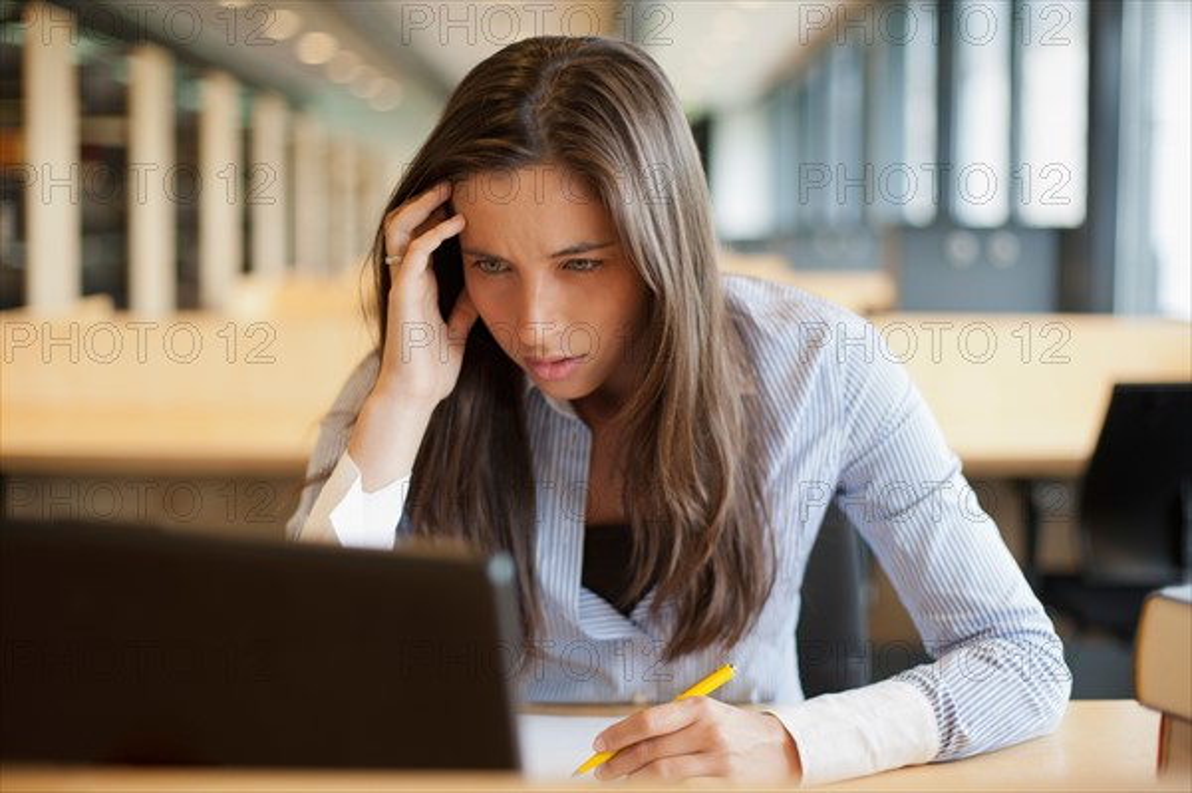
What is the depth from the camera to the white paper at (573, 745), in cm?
124.2
